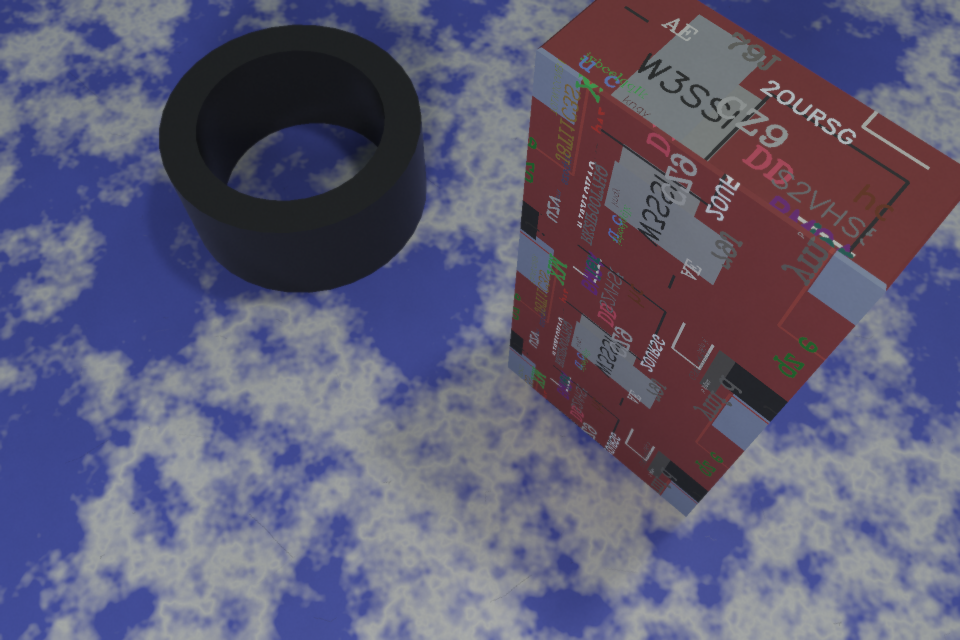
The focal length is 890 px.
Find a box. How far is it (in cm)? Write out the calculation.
Location: (700, 232)
Edges: (532, 95), (833, 349)
Apparent size = sqrt((833 - 532)^2 + (349 - 95)^2) = 394 px
True size: about 9.1 cm
Distance from the camera = focal length * true size / apparent size = 890 * 9.1 / 394 = 20.6 cm
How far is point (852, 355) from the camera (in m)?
0.37
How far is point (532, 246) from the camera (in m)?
0.27
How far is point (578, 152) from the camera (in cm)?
21.6
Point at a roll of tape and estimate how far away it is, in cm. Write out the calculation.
Location: (275, 99)
Edges: (243, 35), (364, 276)
Apparent size = sqrt((364 - 243)^2 + (276 - 35)^2) = 270 px
True size: about 11.5 cm
Distance from the camera = focal length * true size / apparent size = 890 * 11.5 / 270 = 37.9 cm
